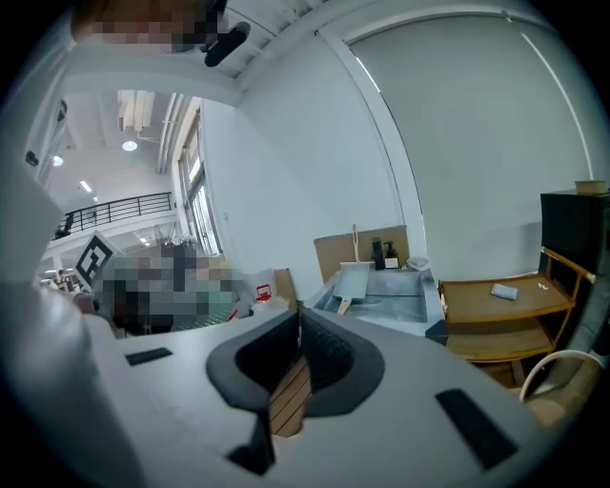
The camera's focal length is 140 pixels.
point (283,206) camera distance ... 1.145 metres
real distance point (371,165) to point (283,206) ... 0.712 metres
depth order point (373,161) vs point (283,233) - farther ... Point (283,233)
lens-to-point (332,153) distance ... 0.817 metres
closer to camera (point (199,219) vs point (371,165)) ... Point (371,165)
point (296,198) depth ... 1.052 metres
